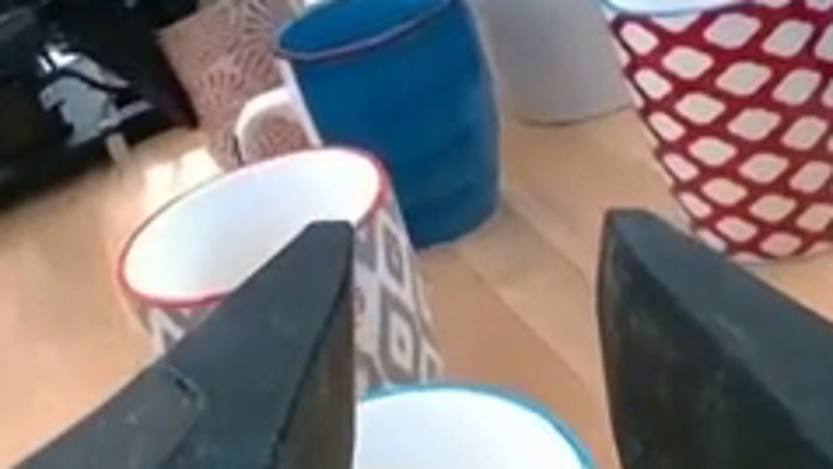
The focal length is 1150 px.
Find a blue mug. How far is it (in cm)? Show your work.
Location: (386, 85)
Edge pixels: (282, 36), (494, 143)
Apparent span = sqrt((494 - 282)^2 + (143 - 36)^2) = 237 px
True span ≈ 10.4 cm
Depth = focal length * true span / apparent span = 1150 * 10.4 / 237 = 50.5 cm
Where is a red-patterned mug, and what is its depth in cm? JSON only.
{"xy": [729, 5], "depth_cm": 35.9}
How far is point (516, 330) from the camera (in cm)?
42.1
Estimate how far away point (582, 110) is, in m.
0.561
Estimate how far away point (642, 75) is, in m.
0.392
